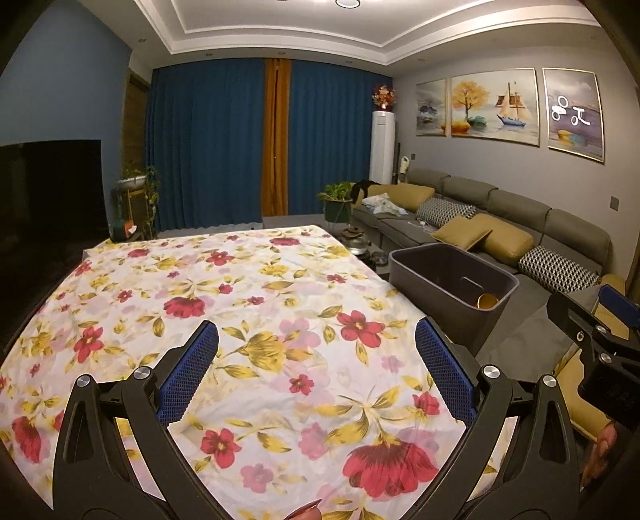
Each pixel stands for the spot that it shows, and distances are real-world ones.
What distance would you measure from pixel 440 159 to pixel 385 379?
305.5 cm

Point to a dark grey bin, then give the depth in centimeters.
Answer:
[447,280], 54.7 centimeters

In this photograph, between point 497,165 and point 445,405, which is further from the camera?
point 497,165

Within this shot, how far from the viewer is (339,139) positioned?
10.722 ft

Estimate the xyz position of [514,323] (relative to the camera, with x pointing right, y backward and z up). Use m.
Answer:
(0.864, -0.776, -0.300)

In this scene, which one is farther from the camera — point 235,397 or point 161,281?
point 161,281

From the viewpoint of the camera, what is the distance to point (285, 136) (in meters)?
3.047

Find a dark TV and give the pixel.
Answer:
(51,191)

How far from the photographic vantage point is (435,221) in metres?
2.159

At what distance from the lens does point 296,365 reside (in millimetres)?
272

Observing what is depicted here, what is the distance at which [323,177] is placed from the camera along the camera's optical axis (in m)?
3.421

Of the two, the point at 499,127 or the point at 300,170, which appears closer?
the point at 499,127

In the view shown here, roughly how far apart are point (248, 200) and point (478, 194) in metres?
2.828

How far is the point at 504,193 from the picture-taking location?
1.690 meters

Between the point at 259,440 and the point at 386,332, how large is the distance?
22.7 centimetres

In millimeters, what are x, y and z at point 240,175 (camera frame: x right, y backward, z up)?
(-1041, -3075, 1074)

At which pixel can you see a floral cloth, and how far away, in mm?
(248,312), 365 mm

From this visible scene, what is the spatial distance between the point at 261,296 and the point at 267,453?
275 mm

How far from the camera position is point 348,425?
196 millimetres

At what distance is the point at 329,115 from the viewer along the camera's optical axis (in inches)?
122.02
